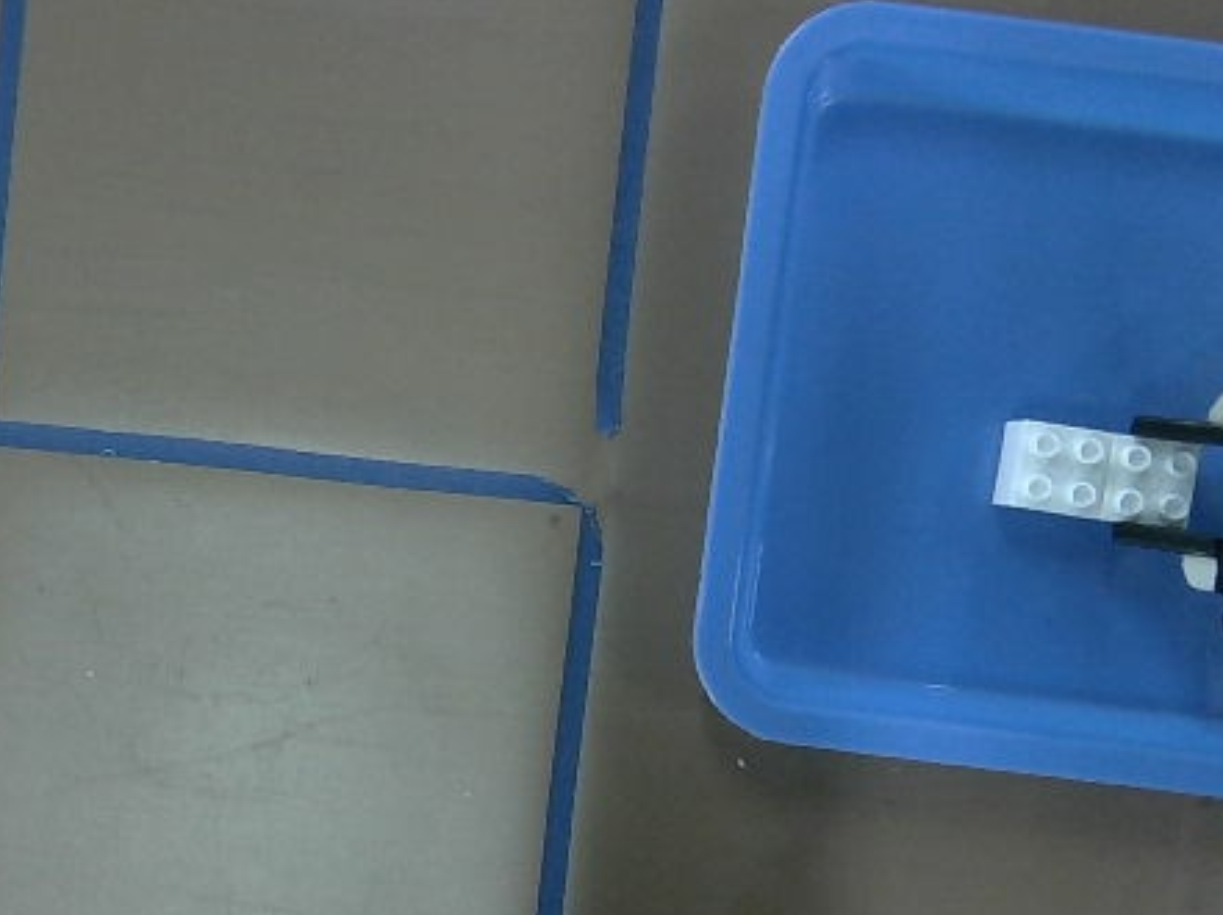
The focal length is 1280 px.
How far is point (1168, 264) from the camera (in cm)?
48.4
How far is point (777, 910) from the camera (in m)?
0.496
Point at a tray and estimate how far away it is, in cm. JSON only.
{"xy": [963, 225], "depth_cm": 48.4}
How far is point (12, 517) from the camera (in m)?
0.496
